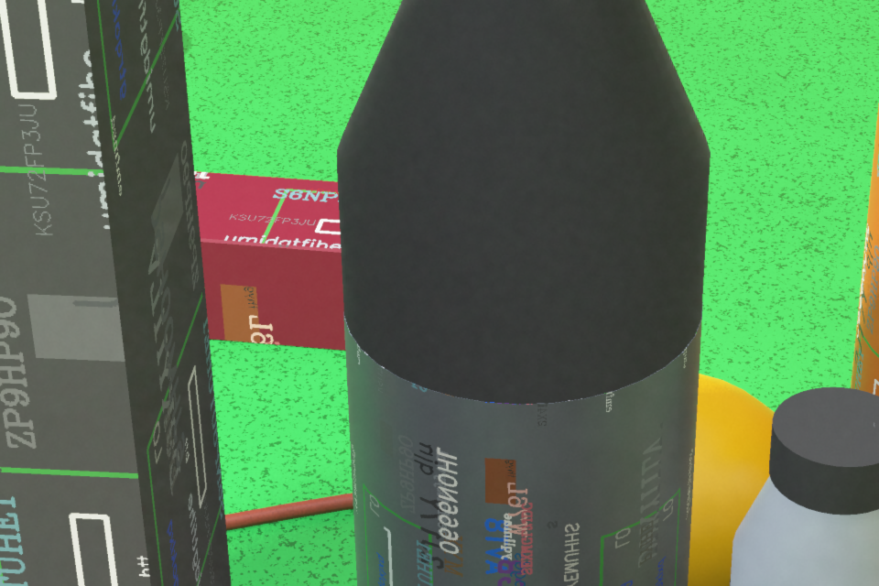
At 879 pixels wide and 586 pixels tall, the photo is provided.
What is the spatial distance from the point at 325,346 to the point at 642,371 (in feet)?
0.955

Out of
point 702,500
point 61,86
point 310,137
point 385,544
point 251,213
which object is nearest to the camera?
point 61,86

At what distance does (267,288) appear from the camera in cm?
71.5

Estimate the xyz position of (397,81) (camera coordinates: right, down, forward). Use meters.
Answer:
(-0.008, -0.041, 0.427)

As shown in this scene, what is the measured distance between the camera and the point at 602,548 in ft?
1.514

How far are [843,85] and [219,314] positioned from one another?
292 millimetres

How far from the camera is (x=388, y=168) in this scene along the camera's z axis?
428 mm

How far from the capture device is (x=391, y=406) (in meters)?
0.452

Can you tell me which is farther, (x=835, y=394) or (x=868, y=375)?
(x=868, y=375)

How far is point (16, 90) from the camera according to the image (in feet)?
1.058

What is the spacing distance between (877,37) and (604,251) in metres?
0.521

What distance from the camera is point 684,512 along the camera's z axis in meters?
0.480

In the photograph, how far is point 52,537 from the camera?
36.8 centimetres

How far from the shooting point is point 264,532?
0.645 metres

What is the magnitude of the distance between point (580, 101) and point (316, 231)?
304mm

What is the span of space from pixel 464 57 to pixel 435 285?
4.5cm

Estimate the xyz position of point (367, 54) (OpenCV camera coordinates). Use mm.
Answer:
(-29, -98, 907)

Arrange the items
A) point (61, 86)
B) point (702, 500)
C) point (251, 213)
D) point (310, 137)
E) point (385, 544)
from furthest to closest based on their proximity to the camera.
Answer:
1. point (310, 137)
2. point (251, 213)
3. point (702, 500)
4. point (385, 544)
5. point (61, 86)

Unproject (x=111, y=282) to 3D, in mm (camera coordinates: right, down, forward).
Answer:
(-50, -2, 339)

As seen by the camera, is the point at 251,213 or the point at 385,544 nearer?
the point at 385,544

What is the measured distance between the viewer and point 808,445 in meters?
0.481

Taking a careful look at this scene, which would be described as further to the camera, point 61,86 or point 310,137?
point 310,137

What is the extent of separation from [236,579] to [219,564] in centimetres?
19.8
